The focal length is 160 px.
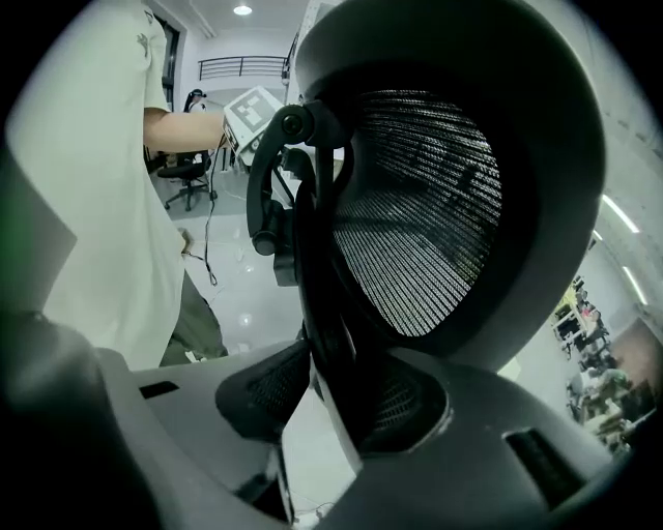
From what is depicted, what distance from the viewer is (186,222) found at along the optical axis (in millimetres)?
1316
